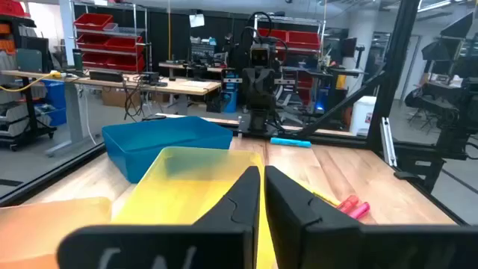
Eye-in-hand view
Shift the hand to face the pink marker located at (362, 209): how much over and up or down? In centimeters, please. Jog 20.2cm right and 20.9cm down.
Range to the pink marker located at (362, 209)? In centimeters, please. That's 42.1cm.
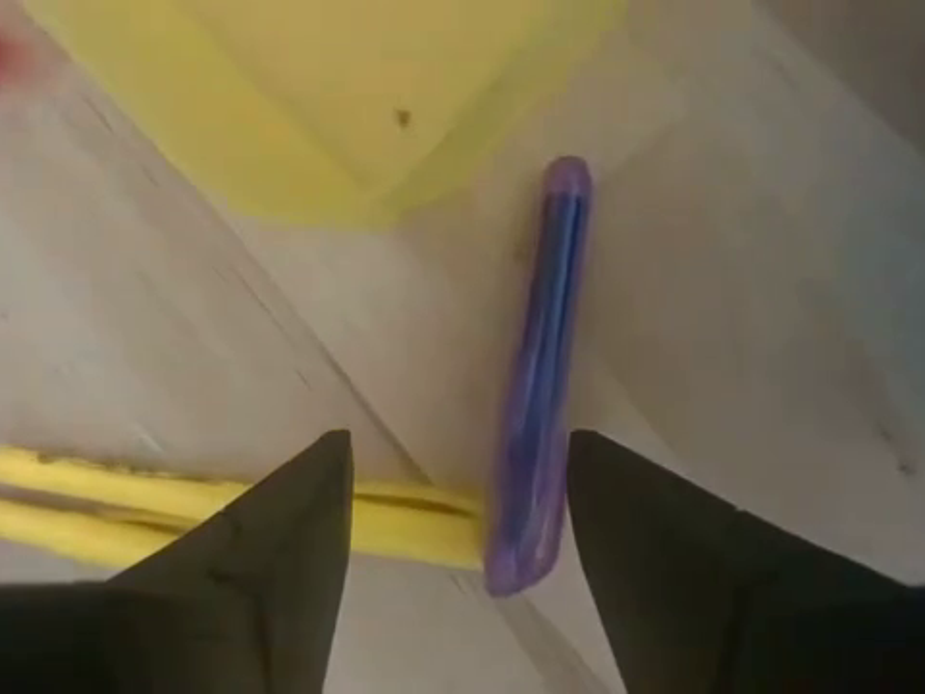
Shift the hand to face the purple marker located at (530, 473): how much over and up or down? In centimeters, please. Jog 1.6cm right and 1.5cm down.
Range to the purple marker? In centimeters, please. That's 13.2cm.
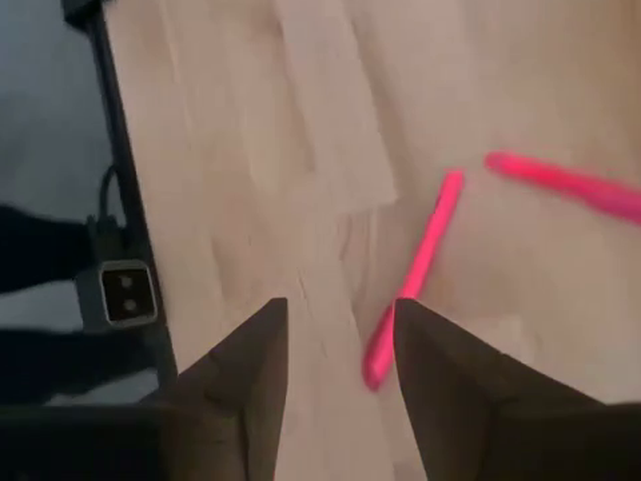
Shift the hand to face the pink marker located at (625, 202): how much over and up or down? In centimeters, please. Jog 14.7cm right and 0.1cm up.
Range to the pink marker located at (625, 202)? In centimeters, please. That's 20.9cm.
